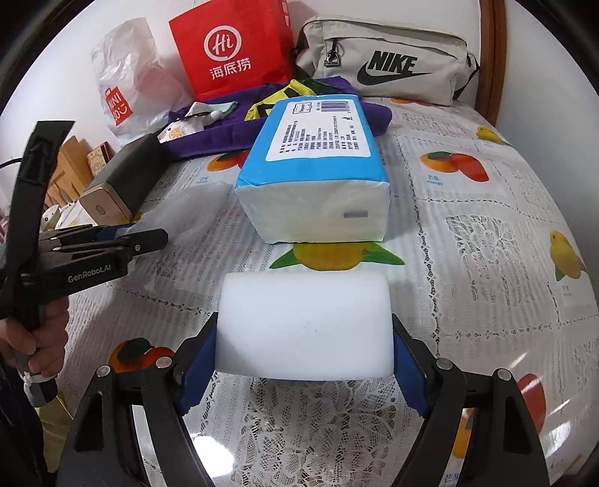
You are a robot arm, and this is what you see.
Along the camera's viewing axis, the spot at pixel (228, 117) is 35.2 cm out.
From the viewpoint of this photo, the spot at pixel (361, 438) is 8.5 cm away.
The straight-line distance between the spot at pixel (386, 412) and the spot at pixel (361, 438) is 1.8 cm.
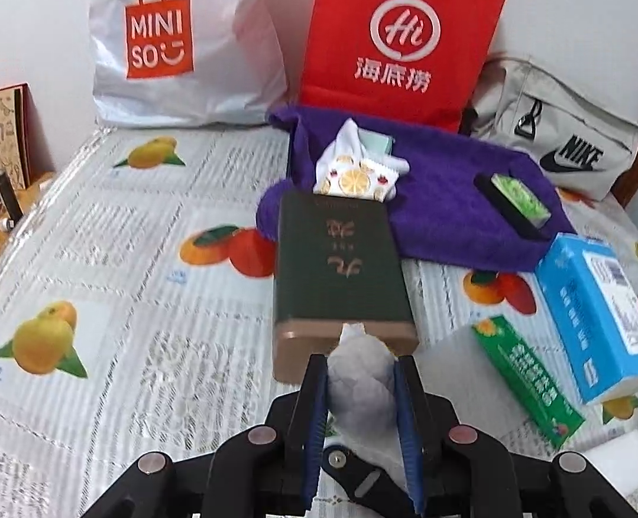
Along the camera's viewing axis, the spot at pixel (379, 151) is 41.9 cm out.
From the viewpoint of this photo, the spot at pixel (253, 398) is 21.4 cm away.
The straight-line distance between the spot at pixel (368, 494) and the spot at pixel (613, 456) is 19.7 cm.
